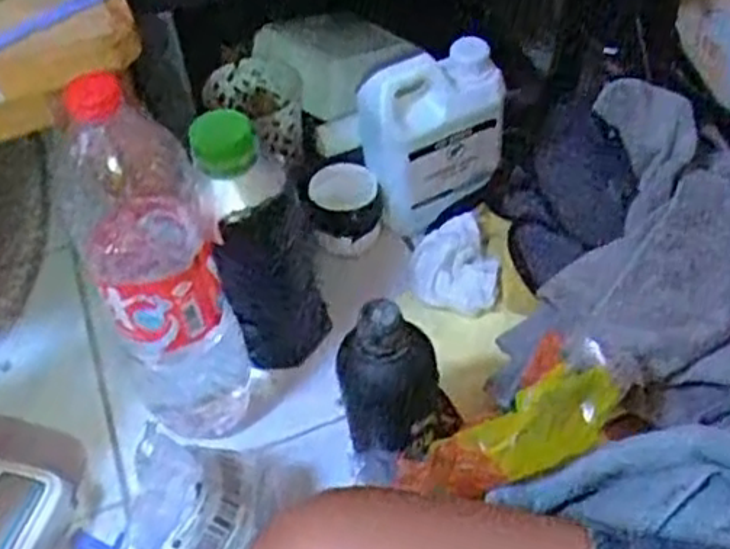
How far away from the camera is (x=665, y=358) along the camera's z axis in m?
0.676

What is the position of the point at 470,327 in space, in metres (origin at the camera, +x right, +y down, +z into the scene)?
(0.091, 0.045, 0.761)

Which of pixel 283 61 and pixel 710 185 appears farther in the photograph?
pixel 283 61

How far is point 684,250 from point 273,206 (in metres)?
0.335

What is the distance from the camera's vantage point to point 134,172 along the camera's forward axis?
554 mm

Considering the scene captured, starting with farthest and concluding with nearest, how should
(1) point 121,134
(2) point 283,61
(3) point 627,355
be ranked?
(2) point 283,61 > (3) point 627,355 > (1) point 121,134

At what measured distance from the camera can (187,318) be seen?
0.610 meters

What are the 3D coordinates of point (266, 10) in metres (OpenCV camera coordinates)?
(-0.092, -0.247, 0.832)

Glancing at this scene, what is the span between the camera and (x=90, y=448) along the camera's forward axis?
2.447 feet

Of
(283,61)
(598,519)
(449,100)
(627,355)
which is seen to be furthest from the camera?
(283,61)

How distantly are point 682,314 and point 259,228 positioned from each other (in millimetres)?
336

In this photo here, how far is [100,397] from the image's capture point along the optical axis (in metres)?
0.758

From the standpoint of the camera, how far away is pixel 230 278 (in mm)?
678

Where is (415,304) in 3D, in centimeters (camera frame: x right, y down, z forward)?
(4.4, 2.6, 77.0)

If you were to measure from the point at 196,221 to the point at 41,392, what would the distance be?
245mm

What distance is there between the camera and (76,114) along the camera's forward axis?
0.507 metres

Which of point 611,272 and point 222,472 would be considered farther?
point 611,272

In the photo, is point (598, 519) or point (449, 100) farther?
point (449, 100)

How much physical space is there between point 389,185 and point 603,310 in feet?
0.742

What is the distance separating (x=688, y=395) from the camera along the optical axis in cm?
68.2

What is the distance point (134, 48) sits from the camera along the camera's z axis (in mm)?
588

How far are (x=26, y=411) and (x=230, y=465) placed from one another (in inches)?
9.78

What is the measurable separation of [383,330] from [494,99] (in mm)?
305
